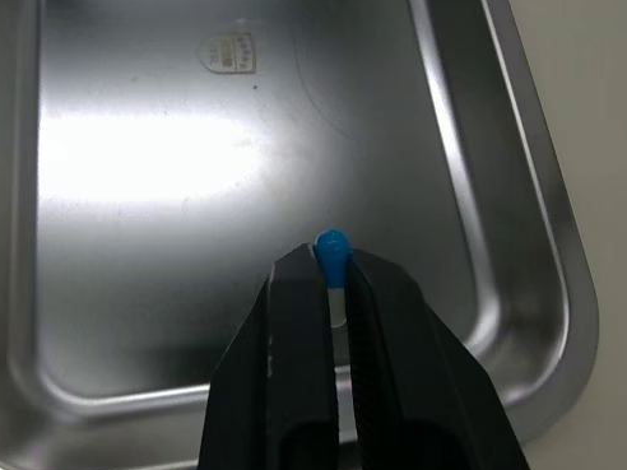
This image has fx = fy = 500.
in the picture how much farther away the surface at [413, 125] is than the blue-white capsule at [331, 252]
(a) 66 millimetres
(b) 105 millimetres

(b) 105 millimetres

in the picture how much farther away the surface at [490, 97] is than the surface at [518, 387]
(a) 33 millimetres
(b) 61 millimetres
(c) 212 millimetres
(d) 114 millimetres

(a) 33 millimetres

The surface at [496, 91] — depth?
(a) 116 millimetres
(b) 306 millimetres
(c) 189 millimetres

(c) 189 millimetres

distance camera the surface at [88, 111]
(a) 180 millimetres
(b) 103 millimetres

(a) 180 millimetres

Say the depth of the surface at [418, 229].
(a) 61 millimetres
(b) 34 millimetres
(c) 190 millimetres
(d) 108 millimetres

(c) 190 millimetres

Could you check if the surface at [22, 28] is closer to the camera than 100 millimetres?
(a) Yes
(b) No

(b) No

